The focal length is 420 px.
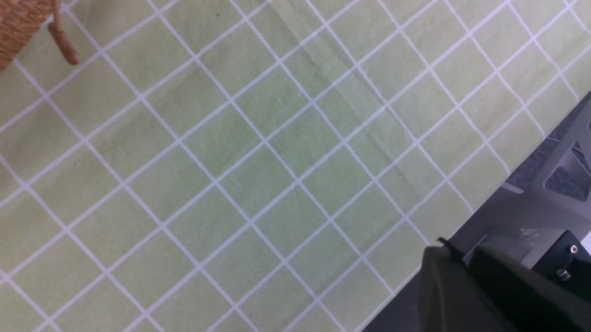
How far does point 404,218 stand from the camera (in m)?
0.335

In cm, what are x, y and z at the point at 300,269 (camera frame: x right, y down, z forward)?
(0.1, 7.4, 31.3)

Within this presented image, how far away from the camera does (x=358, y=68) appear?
0.335 m

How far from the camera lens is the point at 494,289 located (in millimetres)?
101

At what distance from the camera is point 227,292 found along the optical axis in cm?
30.1

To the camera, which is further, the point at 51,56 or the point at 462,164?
the point at 462,164

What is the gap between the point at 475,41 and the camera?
36.1 centimetres

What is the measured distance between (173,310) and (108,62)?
0.179 m

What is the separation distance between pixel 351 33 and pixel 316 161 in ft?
0.354

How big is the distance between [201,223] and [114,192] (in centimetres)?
6.2

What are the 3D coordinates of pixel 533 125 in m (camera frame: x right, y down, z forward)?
(0.205, -0.040, 0.367)

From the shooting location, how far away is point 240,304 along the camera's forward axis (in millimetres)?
302

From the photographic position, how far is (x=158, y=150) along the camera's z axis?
295 mm

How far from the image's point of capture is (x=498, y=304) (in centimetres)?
9.9

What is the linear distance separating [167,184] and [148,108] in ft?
0.182

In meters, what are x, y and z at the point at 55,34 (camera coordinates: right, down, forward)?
(-0.149, -0.084, 0.257)

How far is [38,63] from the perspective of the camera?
28.0cm

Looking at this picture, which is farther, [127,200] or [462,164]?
[462,164]

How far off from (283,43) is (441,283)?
263mm

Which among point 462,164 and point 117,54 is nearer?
point 117,54

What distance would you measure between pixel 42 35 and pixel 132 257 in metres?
0.162
